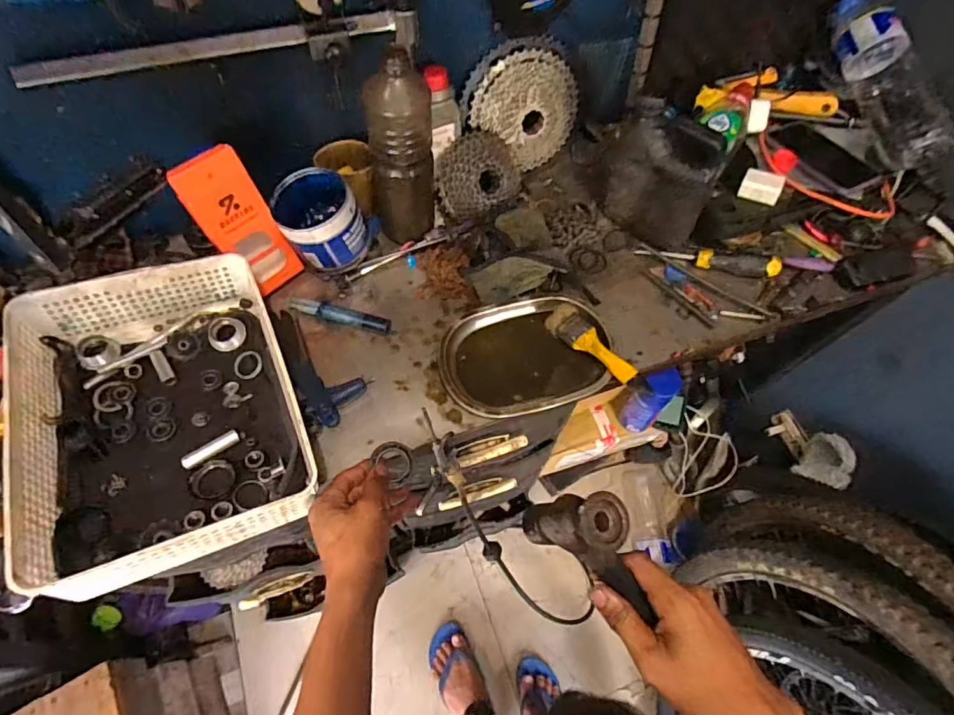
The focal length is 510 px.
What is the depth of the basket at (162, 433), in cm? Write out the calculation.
Edge pixels: (162, 264), (159, 577)
True size parallel to the image plane ≈ 33.5 cm
Size in the image = √((162 − 159)² + (577 − 264)²) = 313 px
Depth = focal length × true size / size in the image = 510 × 33.5 / 313 = 54.6 cm
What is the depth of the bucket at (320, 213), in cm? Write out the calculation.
Edge pixels: (295, 171), (349, 268)
True size parallel to the image plane ≈ 14.4 cm
Size in the image = √((349 − 295)² + (268 − 171)²) = 111 px
Depth = focal length × true size / size in the image = 510 × 14.4 / 111 = 66.2 cm
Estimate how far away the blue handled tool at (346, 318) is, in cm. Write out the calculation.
Edge pixels: (290, 301), (391, 330)
True size parallel to the image plane ≈ 13.9 cm
Size in the image = √((391 − 290)² + (330 − 301)²) = 105 px
Depth = focal length × true size / size in the image = 510 × 13.9 / 105 = 67.5 cm
